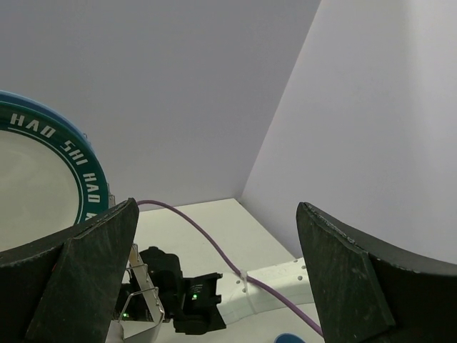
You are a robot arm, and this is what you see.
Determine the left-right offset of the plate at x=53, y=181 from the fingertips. 17.2 centimetres left
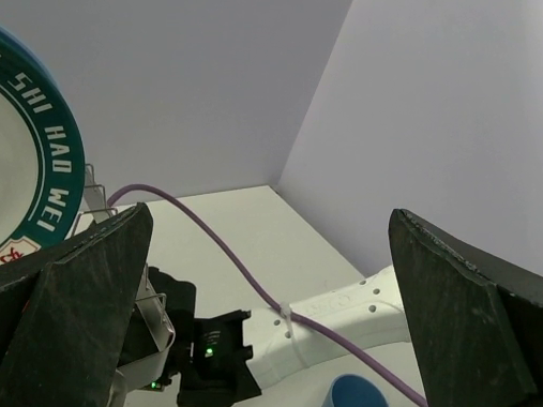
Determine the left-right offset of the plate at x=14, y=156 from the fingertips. 17.8 centimetres left
